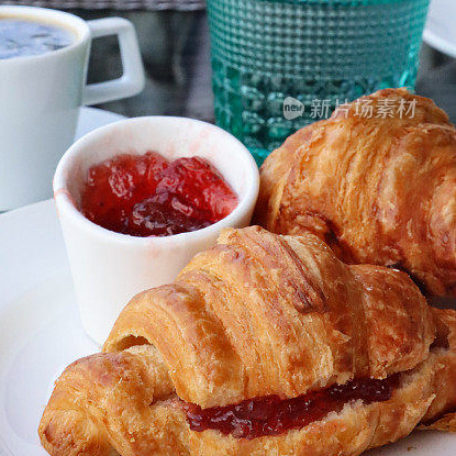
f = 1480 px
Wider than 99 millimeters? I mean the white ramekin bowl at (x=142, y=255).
No.
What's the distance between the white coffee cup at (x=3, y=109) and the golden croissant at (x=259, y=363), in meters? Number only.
0.165
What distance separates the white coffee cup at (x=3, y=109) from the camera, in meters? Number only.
0.530
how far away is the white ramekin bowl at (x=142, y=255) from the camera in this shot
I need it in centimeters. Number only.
44.9
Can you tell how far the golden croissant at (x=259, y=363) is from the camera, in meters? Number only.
0.407
